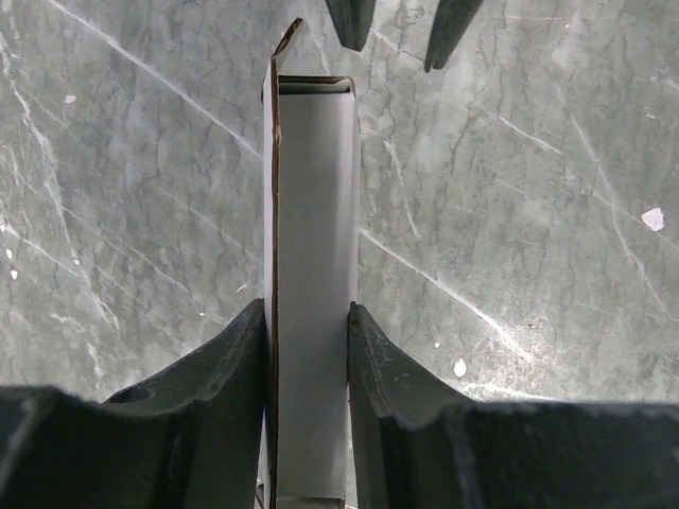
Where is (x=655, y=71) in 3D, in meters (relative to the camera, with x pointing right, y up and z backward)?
(0.134, 0.077, -0.195)

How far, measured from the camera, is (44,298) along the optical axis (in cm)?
22.9

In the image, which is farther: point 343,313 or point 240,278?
point 240,278

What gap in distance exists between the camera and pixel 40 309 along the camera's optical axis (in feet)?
0.754

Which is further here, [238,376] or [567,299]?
[567,299]

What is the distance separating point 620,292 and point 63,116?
10.76 inches

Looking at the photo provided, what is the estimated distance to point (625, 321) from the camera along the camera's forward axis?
0.677 feet

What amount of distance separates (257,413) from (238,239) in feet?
0.402

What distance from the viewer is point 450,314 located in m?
0.213

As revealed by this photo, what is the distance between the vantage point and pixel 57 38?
0.215m

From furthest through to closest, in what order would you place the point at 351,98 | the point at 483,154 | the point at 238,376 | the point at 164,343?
the point at 164,343 > the point at 483,154 > the point at 351,98 > the point at 238,376

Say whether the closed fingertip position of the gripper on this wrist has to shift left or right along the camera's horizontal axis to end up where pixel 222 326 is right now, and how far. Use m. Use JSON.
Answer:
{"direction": "left", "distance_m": 0.048}

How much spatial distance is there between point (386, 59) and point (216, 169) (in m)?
0.092

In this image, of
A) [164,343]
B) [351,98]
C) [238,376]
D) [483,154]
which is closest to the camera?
[238,376]

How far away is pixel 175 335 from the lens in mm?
225

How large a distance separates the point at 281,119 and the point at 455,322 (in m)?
0.131

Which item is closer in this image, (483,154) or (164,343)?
(483,154)

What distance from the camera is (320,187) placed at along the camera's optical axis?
128 millimetres

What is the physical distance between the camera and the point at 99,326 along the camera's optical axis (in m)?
0.228

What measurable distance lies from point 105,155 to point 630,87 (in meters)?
0.240

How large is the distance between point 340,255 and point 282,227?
0.018m

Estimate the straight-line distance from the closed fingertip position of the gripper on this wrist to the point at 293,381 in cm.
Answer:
2.8

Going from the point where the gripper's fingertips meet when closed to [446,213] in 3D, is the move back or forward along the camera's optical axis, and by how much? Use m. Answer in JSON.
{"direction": "forward", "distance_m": 0.059}

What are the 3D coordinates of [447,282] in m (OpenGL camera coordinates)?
(0.049, -0.013, -0.211)

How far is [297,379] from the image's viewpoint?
127mm

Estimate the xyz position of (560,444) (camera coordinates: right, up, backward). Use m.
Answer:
(0.016, -0.013, -0.032)

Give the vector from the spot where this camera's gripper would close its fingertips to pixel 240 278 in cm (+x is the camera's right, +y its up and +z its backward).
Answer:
(-3.8, 0.7, -7.0)
